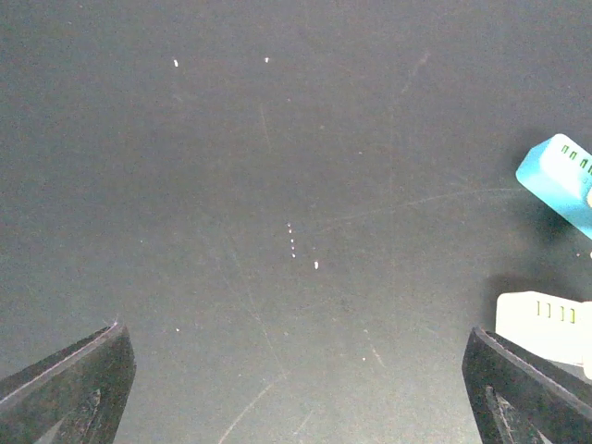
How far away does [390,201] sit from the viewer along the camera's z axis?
33.4 centimetres

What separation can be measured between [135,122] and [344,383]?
0.28m

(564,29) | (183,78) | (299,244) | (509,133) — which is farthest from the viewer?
(564,29)

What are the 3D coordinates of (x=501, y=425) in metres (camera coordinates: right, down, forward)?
(0.046, 0.045, 0.080)

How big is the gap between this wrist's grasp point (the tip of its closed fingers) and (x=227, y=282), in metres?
0.21

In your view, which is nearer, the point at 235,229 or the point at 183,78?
the point at 235,229

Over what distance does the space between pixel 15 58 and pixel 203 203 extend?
21.5cm

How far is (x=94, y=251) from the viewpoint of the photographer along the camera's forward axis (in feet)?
0.94

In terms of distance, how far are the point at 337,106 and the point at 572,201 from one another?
0.769 ft

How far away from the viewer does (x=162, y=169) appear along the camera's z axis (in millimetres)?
312

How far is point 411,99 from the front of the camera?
36.7 centimetres

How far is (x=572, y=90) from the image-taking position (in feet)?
1.31

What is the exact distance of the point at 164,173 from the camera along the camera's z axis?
311 millimetres

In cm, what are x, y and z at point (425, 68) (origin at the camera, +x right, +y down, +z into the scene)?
(13.5, -16.4, 37.9)

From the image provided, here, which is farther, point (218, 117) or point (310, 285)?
point (218, 117)

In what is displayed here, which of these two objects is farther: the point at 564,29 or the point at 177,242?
the point at 564,29

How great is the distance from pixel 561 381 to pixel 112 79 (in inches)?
14.80

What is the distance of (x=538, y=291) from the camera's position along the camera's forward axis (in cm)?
33.1

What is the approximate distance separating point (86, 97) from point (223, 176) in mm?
141

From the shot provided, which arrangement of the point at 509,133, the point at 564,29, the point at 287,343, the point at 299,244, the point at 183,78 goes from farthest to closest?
the point at 564,29
the point at 509,133
the point at 183,78
the point at 299,244
the point at 287,343

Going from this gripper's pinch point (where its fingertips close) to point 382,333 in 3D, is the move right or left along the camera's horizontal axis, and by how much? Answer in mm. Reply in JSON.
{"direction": "right", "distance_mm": 70}

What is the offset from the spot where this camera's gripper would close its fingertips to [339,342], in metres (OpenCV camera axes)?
(0.033, 0.063, 0.199)

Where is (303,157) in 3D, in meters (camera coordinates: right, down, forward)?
(0.006, -0.061, 0.333)

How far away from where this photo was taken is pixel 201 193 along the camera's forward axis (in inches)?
12.25

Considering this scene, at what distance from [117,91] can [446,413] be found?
39.6 centimetres

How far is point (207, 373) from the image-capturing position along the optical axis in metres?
0.28

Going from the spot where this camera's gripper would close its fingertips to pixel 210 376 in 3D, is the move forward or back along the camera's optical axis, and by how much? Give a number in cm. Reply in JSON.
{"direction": "forward", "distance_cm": 18.0}
